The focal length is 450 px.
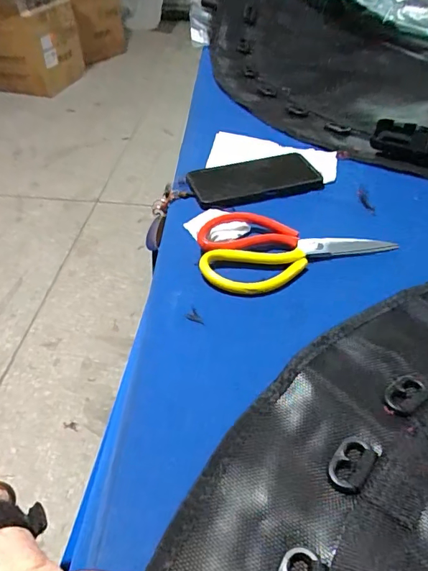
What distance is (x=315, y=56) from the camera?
0.946m

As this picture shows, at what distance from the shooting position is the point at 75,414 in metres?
1.131

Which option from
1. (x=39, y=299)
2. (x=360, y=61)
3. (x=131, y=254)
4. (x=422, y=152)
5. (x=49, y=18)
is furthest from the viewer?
(x=49, y=18)

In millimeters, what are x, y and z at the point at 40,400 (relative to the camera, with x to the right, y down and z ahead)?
(-448, 298, 1155)

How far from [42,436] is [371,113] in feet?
3.284

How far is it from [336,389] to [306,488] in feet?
0.276

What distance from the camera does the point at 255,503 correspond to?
0.294 meters

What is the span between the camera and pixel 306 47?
96.0 cm

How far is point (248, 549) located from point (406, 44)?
1.061 m

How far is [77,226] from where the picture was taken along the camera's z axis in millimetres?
1730

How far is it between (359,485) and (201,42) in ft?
3.135

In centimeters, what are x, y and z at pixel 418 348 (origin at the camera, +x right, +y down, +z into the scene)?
(17.5, 5.4, 38.3)

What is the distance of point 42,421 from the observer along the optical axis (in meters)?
1.116

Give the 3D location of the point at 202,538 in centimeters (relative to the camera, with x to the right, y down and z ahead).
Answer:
(-0.7, 15.7, 27.8)

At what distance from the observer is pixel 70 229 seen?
67.33 inches

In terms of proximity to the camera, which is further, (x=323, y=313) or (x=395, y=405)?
(x=323, y=313)

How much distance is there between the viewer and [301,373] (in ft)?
1.191

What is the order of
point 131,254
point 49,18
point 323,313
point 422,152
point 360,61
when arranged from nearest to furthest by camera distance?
point 323,313
point 422,152
point 360,61
point 131,254
point 49,18

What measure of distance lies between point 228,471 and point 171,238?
0.281 meters

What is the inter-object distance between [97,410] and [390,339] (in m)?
0.916

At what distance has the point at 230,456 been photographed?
0.316m

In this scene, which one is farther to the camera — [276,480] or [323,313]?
[323,313]

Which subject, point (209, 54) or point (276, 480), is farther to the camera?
point (209, 54)
